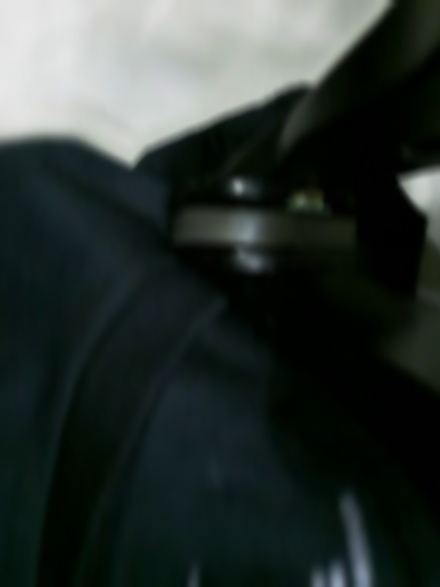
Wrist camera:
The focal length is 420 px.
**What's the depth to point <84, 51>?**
roughly 6.4 in

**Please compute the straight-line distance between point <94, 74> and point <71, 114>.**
roughly 0.8 in

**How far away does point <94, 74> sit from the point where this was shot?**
roughly 6.3 in

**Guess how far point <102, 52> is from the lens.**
roughly 6.4 in

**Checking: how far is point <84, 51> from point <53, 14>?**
roughly 1.0 in

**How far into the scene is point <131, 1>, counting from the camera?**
roughly 6.5 in

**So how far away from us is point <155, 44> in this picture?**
roughly 6.3 in

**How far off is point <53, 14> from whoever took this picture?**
roughly 6.7 in

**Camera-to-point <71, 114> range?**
roughly 6.2 in

